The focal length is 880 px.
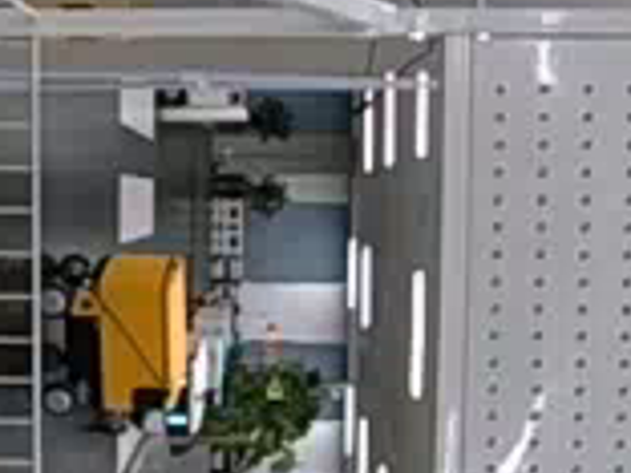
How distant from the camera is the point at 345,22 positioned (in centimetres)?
48.2

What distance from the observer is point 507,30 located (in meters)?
0.532

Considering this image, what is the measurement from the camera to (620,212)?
0.545 meters

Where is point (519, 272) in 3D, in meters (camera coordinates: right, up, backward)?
(0.117, -0.021, -0.541)

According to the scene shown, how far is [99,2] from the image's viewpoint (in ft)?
7.044

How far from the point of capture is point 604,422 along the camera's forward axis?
555 millimetres

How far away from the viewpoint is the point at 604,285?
0.548m

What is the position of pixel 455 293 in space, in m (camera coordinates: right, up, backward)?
(0.080, -0.033, -0.538)

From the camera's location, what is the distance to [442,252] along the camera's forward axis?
1.753 ft

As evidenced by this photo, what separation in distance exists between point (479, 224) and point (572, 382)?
0.359ft

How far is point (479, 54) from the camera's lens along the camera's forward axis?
53.2cm

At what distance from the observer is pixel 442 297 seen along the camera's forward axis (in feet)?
1.762

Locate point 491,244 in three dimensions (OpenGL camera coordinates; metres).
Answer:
(0.101, -0.005, -0.538)
